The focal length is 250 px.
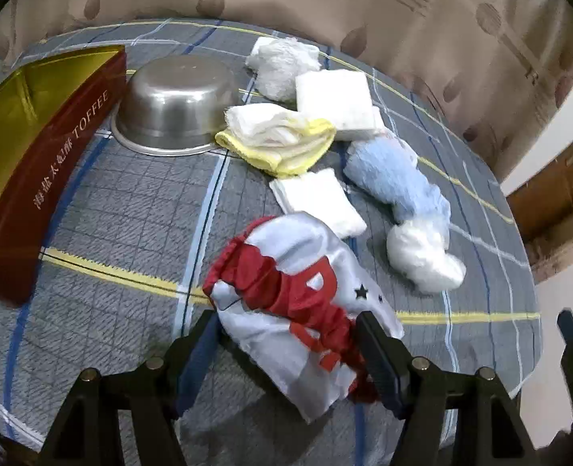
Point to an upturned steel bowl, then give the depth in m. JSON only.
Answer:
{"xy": [175, 106], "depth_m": 0.147}

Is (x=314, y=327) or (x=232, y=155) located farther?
(x=232, y=155)

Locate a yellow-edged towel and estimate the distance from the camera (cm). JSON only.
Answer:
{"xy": [280, 138], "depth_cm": 15.2}

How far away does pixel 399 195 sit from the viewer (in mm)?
185

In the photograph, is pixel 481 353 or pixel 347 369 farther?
pixel 481 353

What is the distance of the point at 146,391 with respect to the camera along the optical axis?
5.4 cm

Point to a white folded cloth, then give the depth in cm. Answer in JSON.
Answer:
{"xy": [320, 200], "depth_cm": 16.6}

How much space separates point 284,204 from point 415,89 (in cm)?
51.3

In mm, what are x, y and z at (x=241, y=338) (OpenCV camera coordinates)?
(-19, 45, 99)

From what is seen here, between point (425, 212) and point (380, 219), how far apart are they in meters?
0.04

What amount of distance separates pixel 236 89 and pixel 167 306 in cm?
17.5

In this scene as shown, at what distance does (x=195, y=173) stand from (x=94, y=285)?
99mm

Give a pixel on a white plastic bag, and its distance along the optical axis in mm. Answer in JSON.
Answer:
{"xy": [424, 255], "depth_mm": 156}

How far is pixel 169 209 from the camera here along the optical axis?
0.14 meters

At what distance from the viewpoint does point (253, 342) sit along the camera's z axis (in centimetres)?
9.7

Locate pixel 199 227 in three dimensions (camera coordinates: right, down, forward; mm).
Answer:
(-52, -4, 141)

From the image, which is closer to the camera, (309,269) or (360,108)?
(309,269)

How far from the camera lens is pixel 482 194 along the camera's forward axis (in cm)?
36.3

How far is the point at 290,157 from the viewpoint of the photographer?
16.7 centimetres

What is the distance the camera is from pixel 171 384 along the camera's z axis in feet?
0.20

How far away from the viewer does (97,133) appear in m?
0.15

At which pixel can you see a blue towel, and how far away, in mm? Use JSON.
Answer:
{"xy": [396, 178], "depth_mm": 186}
